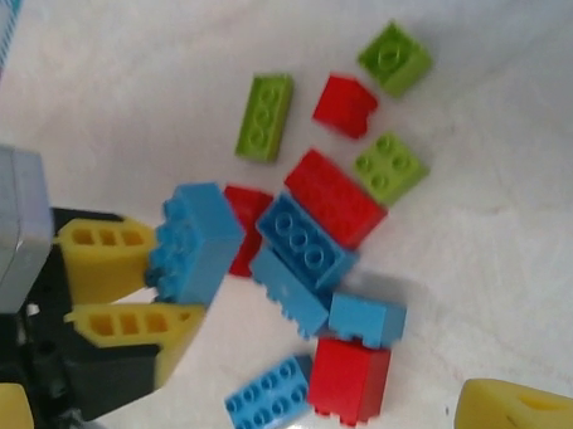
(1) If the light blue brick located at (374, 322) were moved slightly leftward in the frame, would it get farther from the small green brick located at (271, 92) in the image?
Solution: no
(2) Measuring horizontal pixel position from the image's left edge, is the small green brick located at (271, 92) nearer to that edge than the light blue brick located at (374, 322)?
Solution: yes
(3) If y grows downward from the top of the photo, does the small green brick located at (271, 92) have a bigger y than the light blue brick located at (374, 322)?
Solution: no
